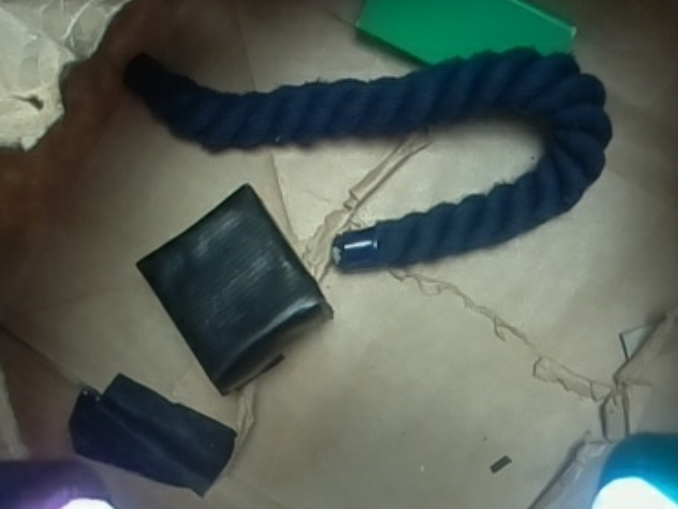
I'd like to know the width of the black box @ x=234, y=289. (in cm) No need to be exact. about 4 cm
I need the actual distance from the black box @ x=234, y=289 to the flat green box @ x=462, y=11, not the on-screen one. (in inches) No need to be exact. about 4 in
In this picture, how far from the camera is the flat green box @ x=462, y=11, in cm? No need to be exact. about 17 cm
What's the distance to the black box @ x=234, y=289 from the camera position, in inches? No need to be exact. about 7 in
